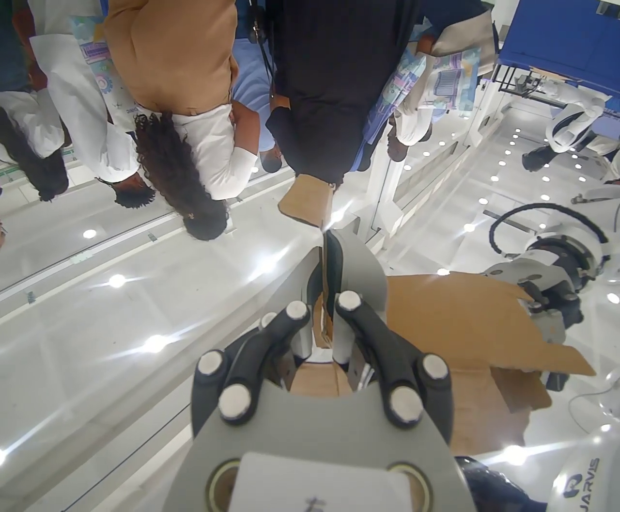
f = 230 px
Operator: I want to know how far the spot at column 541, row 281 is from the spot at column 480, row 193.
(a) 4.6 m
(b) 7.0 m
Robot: (b)
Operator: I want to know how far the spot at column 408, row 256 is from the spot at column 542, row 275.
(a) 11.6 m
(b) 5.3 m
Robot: (b)
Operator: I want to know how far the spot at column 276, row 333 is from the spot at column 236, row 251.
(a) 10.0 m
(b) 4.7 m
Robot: (b)
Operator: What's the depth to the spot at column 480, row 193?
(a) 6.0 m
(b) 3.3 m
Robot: (a)
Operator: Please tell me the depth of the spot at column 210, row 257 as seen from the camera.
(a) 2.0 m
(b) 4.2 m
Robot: (b)
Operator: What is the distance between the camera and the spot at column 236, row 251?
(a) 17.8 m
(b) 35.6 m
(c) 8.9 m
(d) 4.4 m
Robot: (d)
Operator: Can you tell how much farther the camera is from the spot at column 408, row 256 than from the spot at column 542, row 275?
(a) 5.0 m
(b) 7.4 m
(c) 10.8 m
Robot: (a)
